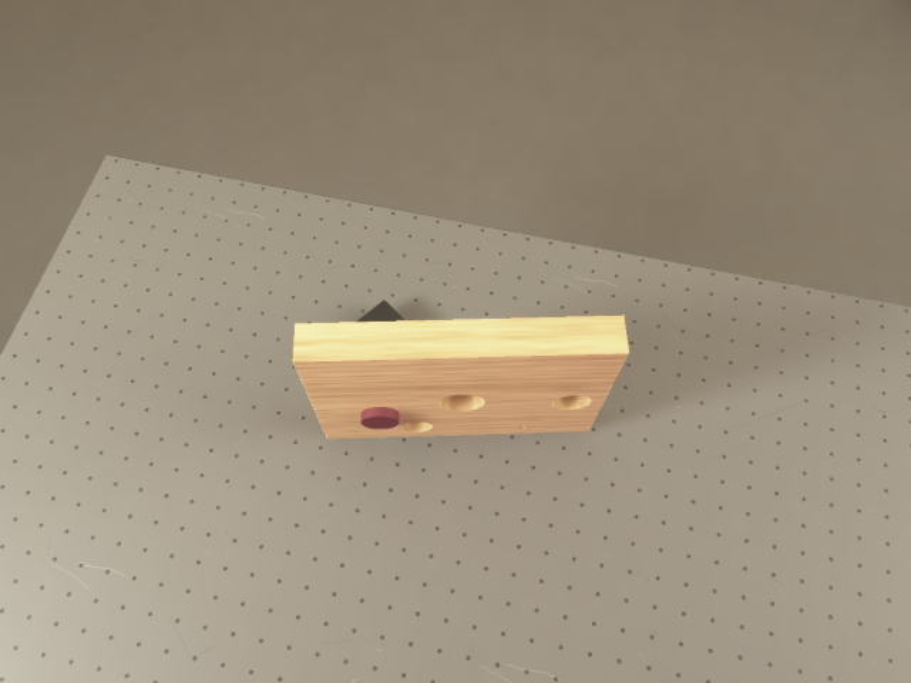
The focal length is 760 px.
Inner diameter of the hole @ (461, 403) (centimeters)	3.2 cm
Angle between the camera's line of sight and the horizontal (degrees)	64°
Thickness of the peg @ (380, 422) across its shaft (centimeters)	2.6 cm
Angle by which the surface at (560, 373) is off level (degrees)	90°
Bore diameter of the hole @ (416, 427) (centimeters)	2.3 cm
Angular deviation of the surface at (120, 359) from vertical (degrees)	90°
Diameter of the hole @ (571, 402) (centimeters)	2.7 cm
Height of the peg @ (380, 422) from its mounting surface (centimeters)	0.7 cm
